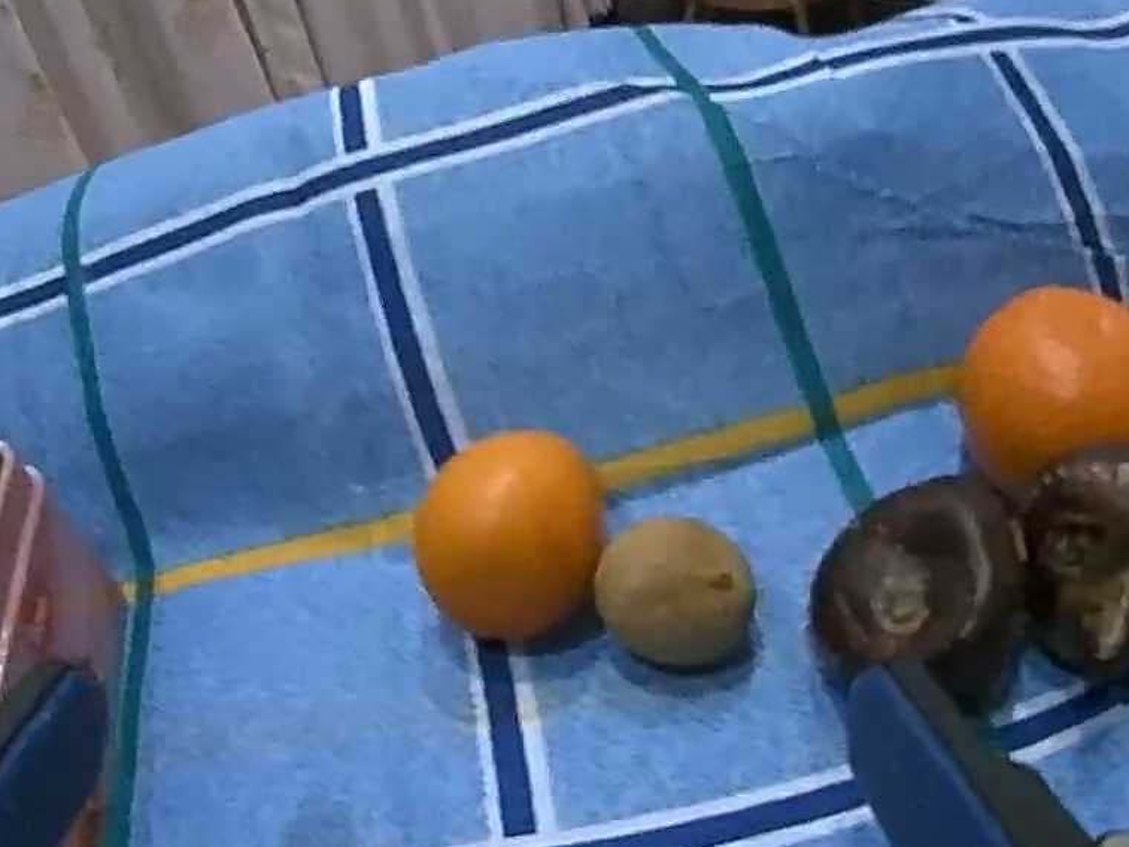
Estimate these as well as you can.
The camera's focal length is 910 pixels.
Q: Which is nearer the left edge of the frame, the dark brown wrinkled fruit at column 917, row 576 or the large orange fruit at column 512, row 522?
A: the large orange fruit
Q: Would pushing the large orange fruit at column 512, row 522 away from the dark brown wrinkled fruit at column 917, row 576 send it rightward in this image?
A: no
